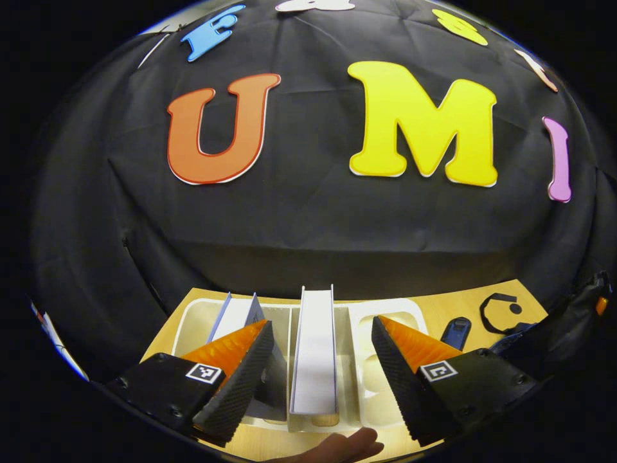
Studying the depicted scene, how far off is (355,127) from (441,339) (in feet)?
1.804

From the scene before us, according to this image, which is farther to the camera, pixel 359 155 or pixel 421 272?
pixel 421 272

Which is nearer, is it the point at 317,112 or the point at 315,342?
the point at 315,342

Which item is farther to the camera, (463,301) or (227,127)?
(463,301)

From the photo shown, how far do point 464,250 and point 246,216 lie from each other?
0.513 meters

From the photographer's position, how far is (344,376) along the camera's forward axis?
0.888 ft

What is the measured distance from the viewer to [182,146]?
1.235 ft

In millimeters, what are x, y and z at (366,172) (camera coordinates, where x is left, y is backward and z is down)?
(-111, -371, -131)

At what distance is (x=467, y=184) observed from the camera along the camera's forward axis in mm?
328

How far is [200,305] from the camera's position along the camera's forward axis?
26.1 centimetres

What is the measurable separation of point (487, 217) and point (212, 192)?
0.636m

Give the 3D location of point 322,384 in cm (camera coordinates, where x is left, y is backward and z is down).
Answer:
(-0.7, -10.8, 12.6)

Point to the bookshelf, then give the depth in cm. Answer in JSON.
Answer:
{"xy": [193, 321], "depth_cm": 25.0}

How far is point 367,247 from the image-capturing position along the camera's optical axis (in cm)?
41.7

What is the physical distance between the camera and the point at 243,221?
0.438m

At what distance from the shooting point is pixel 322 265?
1.483 feet

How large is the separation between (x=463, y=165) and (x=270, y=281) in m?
0.552

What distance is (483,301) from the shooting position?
38.8 centimetres
